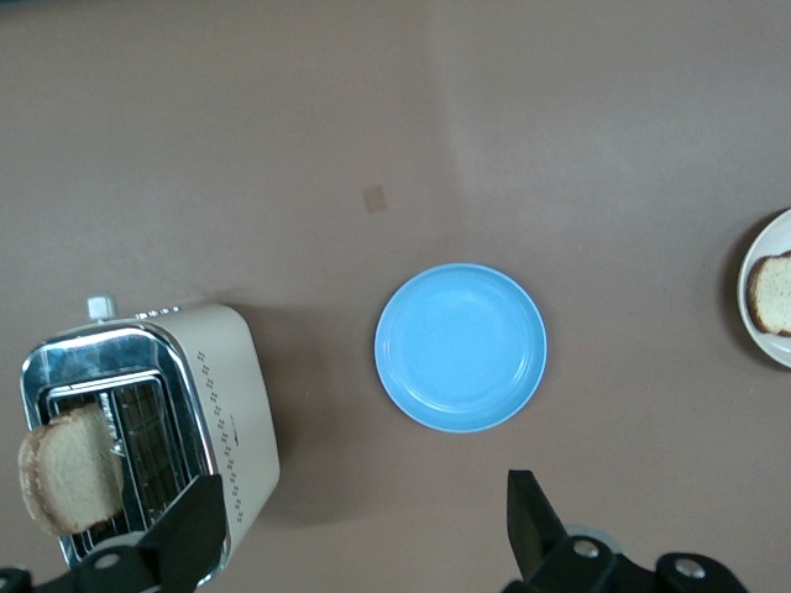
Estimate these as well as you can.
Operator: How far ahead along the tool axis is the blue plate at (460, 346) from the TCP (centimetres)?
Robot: 40 centimetres
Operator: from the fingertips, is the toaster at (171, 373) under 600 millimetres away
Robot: yes
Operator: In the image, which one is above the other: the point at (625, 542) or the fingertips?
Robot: the fingertips
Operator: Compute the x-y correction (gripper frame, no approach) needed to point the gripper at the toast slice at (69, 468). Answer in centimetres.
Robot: left 26 centimetres; down 10 centimetres
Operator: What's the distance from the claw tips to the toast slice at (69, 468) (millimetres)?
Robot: 357 millimetres
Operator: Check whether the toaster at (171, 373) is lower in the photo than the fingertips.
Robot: no
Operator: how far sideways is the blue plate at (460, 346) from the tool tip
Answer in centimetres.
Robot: right 8 centimetres
